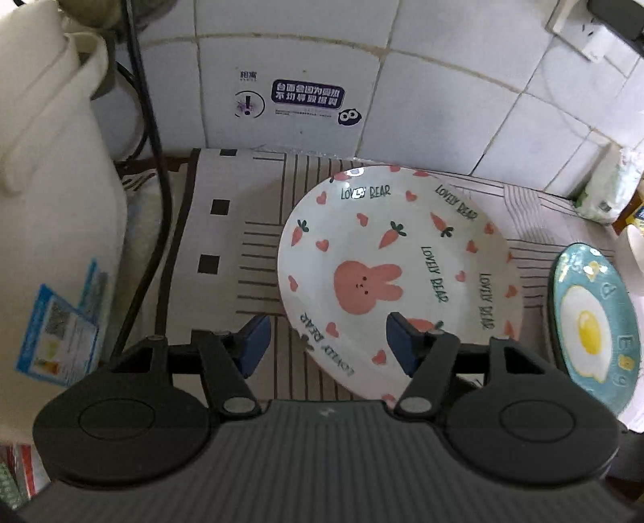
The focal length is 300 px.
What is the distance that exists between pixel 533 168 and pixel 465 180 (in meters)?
0.083

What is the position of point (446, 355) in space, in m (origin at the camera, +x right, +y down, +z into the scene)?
(0.035, 0.029, 0.080)

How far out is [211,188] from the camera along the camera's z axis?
22.5 cm

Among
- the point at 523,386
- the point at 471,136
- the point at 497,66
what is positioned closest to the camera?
the point at 523,386

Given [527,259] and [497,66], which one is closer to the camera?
[497,66]

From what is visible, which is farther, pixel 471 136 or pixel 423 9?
pixel 471 136

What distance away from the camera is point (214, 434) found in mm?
52

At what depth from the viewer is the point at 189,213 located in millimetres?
220

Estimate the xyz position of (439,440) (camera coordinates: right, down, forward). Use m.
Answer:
(0.023, 0.038, 0.050)

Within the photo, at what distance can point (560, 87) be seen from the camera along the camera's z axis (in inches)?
6.17

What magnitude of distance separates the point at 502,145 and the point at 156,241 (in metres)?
0.299

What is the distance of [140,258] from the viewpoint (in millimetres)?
200

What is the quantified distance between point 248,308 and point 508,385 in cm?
17.1

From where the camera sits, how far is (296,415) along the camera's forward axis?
6.0 centimetres

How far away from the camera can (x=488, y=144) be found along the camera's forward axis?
0.220 metres

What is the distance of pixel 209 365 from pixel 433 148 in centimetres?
22.2

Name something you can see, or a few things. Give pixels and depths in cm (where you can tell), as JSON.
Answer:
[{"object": "packet", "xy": [608, 189]}, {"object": "tiled wall", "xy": [423, 89], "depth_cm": 17.2}, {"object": "white appliance", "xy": [52, 201]}, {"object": "black cable", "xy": [151, 121]}, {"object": "striped mat", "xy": [242, 241], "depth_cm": 22.2}]

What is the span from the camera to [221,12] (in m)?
0.113
